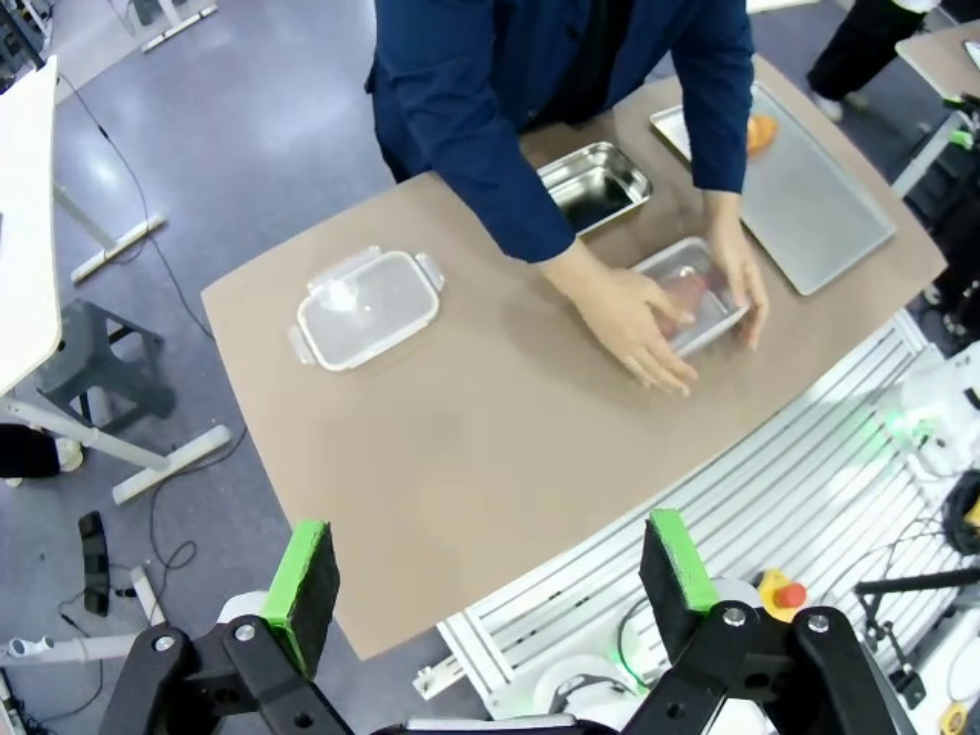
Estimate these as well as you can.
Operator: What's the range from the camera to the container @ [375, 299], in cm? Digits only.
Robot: 76.9
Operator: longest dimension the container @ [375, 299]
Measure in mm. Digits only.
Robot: 231
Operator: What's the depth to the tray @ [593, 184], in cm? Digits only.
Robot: 83.7
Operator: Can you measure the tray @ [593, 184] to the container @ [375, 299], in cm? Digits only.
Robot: 38.5
